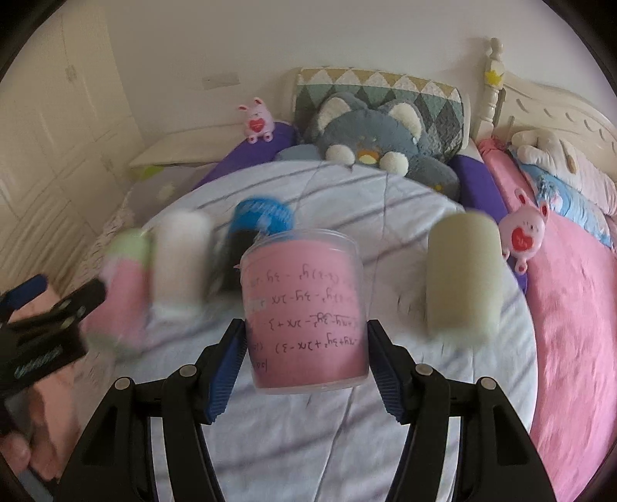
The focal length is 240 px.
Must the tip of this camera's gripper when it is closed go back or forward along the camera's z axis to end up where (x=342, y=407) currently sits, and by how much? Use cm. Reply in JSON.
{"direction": "forward", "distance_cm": 2.3}

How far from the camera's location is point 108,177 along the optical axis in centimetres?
121.9

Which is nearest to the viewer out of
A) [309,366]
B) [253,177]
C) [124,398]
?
[124,398]

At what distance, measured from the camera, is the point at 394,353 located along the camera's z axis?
82 mm

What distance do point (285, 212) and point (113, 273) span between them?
0.585ft

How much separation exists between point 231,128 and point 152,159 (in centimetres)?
50.2

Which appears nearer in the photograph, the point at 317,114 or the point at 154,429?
the point at 154,429

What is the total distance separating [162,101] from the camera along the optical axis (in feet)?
3.568

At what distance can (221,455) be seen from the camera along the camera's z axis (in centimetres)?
13.1

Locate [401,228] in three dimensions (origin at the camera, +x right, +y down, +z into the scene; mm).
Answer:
(110, -40, 252)

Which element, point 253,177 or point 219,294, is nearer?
point 219,294

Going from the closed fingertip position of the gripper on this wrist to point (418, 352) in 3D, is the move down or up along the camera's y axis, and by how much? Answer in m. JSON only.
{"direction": "down", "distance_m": 0.036}

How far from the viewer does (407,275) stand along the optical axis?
0.216 m

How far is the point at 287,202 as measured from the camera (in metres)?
0.291

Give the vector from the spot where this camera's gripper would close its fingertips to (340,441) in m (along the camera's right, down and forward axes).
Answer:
(0.025, 0.092, 0.007)

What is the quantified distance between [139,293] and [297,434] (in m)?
0.189

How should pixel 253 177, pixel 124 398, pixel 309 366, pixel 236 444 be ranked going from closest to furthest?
pixel 124 398 < pixel 309 366 < pixel 236 444 < pixel 253 177

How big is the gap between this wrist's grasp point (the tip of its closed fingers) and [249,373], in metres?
0.083

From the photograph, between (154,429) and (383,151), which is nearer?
(154,429)

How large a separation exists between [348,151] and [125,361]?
2.462ft

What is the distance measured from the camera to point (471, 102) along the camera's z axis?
0.622 m

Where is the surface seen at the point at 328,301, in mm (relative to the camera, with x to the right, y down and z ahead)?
(10, 15, 92)

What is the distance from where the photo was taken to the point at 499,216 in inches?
17.17

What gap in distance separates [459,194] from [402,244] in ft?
1.658

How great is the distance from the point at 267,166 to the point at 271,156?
41.2 cm

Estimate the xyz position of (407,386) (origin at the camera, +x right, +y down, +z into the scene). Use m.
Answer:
(0.034, 0.040, 0.066)

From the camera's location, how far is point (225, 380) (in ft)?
0.253
